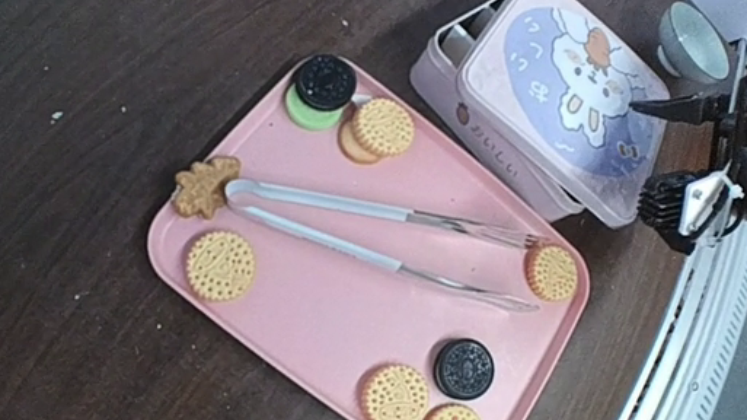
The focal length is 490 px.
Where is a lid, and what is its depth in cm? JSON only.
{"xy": [549, 72], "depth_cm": 35.3}
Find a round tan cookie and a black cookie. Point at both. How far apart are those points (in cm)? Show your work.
Round tan cookie: pixel (222, 261), depth ≈ 31.9 cm
Black cookie: pixel (465, 369), depth ≈ 34.3 cm
Offset in the image plane ≈ 18.6 cm
Depth offset = 34.3 - 31.9 = 2.4 cm
Straight-line distance = √(offset in the image plane² + depth offset²) = √(18.6² + 2.4²) = 18.8 cm
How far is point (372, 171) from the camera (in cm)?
37.0
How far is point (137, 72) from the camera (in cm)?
34.3
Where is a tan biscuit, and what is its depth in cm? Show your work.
Position in the image: (200, 196)
Edge pixels: (203, 216), (209, 159)
Apparent span = √((209 - 203)² + (216 - 159)²) = 57 px
Actual span ≈ 3.9 cm
Distance from the camera = focal length · actual span / apparent span = 490 · 3.9 / 57 = 33.5 cm
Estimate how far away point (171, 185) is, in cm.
33.4
